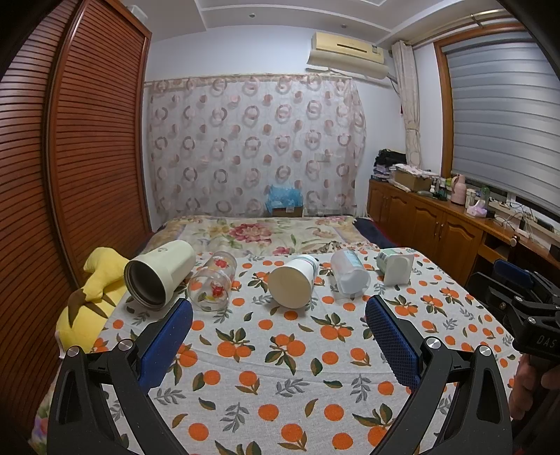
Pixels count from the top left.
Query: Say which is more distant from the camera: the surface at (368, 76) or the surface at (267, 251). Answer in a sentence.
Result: Given the surface at (368, 76) and the surface at (267, 251), the farther one from the lens is the surface at (368, 76).
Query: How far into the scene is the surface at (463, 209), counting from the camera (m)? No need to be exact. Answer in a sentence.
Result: The camera sees the surface at (463, 209) at a depth of 1.2 meters.
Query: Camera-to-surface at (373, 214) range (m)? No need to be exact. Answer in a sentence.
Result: The camera is separated from the surface at (373, 214) by 2.3 meters.
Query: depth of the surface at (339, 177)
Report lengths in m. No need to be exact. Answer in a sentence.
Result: Measured from the camera, the surface at (339, 177) is 2.2 meters away.
